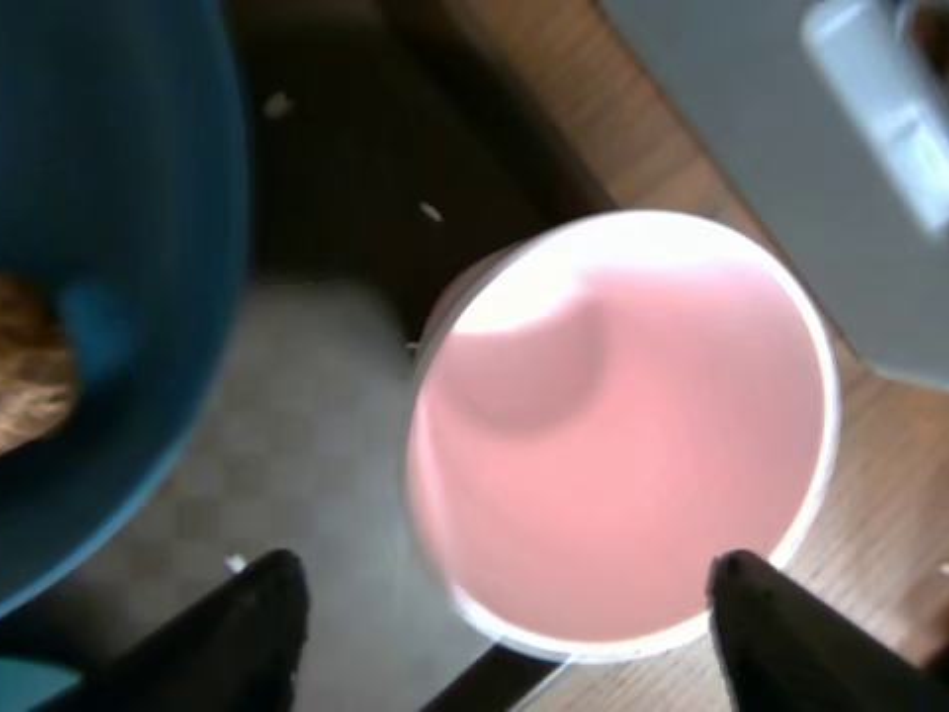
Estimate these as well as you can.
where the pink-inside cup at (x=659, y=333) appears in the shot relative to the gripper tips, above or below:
above
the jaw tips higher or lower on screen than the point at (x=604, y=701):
higher
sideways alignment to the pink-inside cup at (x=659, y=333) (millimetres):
34 to the right
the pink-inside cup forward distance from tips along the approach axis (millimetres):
62
